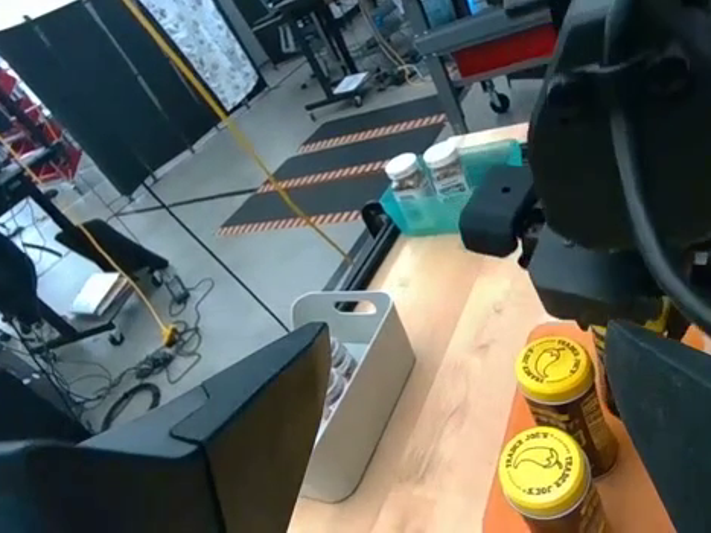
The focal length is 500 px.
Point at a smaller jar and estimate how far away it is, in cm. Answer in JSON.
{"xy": [410, 181], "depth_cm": 66.6}
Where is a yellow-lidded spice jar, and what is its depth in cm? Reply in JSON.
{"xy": [542, 466], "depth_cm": 27.1}
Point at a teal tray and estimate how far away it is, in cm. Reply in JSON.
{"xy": [424, 218], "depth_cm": 69.1}
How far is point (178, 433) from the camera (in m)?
0.061
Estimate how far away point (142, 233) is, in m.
3.981
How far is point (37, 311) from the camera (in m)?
2.650
